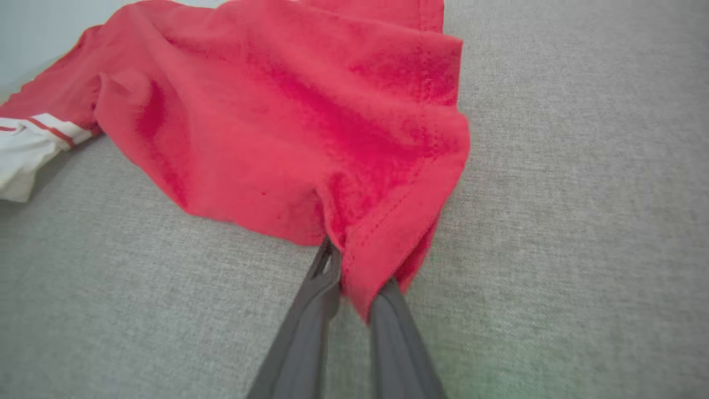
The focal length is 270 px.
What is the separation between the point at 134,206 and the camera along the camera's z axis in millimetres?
138

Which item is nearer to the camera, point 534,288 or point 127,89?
point 534,288

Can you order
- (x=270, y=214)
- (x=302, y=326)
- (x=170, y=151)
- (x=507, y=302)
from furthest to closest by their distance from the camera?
(x=170, y=151), (x=270, y=214), (x=507, y=302), (x=302, y=326)

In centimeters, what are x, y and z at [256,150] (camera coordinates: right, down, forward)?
(-4.1, -2.0, 11.4)

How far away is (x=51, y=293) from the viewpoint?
0.399 feet

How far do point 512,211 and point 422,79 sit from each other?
6.6 centimetres

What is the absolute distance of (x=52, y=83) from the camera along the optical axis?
207mm

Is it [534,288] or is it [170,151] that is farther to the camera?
[170,151]

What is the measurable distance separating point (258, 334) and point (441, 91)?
0.396ft

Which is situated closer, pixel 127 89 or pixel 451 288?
pixel 451 288

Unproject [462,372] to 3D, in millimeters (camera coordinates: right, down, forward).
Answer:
(33, 53, 82)

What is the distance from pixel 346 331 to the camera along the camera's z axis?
9.3cm

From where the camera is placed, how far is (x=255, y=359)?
0.307ft

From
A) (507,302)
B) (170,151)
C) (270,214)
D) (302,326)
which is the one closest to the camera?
(302,326)

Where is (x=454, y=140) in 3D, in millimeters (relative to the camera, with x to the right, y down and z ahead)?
(38, -22, 104)

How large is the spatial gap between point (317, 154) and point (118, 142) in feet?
0.346

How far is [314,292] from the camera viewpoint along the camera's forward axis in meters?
0.071

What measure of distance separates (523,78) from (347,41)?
0.328 ft

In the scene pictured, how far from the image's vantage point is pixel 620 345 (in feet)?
0.261

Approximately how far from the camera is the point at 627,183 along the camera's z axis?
0.350ft

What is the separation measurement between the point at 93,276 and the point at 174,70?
11.3 cm

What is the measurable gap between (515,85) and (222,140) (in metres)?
0.153

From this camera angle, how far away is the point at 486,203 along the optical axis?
11.0 centimetres
